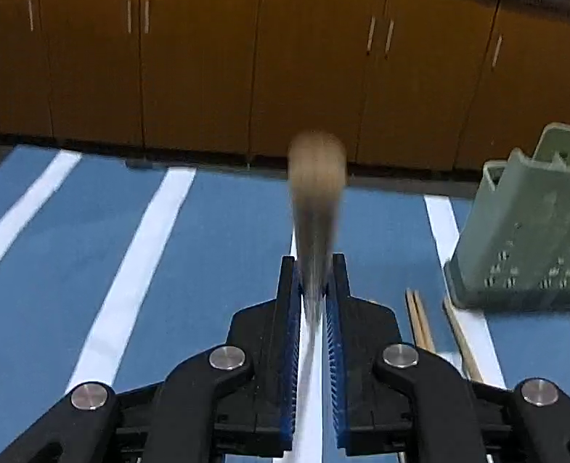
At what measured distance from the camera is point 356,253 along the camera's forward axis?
1.248 ft

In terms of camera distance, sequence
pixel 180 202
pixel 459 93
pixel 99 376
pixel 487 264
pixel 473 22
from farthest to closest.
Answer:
1. pixel 459 93
2. pixel 473 22
3. pixel 180 202
4. pixel 487 264
5. pixel 99 376

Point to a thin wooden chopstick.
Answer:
(315, 186)

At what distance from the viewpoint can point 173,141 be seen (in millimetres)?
1527

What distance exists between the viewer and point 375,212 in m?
0.424

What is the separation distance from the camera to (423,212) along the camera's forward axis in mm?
432

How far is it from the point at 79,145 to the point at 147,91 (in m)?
0.384

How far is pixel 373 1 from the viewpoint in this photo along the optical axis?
119.7cm

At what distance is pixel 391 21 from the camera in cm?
123.5

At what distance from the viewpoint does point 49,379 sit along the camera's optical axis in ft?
0.832

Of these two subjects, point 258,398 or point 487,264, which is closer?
point 258,398

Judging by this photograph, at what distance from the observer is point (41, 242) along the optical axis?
0.343 meters

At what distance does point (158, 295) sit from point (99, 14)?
4.079 feet

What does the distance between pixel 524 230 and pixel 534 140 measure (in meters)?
1.491

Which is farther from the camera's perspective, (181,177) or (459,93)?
(459,93)

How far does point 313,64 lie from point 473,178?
0.799m

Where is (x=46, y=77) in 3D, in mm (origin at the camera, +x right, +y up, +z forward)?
(-851, 504, 1347)

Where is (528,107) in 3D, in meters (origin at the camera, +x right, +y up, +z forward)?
(0.889, 0.425, 1.413)
